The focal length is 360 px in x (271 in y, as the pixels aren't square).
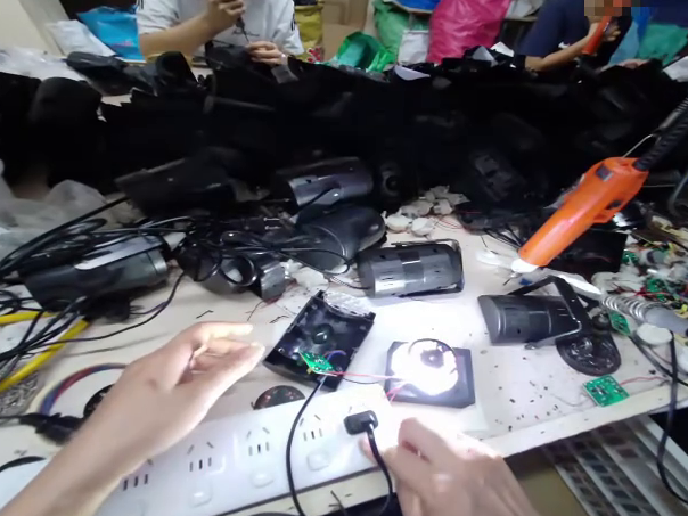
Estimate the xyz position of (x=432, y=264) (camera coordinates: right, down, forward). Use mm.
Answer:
(103, 9, 403)

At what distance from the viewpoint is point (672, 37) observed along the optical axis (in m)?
1.962

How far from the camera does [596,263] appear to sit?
1.522 feet

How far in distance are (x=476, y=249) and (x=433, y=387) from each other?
276 millimetres

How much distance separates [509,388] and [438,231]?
0.288 metres

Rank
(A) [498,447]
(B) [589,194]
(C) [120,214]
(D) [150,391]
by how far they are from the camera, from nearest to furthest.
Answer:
(D) [150,391]
(B) [589,194]
(A) [498,447]
(C) [120,214]

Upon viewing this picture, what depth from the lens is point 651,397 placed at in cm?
36.4

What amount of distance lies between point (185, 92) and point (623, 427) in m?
1.149

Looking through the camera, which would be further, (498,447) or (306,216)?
(306,216)

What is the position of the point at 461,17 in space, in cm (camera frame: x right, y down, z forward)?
(64.5, -174.5, 182.1)

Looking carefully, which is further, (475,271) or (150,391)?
(475,271)

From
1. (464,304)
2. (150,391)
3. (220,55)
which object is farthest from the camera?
(220,55)

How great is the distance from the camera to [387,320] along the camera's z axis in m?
0.417

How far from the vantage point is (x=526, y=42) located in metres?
1.259

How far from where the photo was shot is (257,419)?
1.047ft

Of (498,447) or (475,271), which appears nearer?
(498,447)

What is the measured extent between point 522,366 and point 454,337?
81 mm

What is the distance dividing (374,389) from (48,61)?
1033mm

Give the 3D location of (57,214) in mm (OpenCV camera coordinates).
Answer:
(-308, -64, 419)

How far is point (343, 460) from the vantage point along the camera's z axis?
11.78 inches

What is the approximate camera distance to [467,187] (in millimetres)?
557

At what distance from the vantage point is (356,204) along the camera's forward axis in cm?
51.4

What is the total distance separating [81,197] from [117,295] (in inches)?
6.72
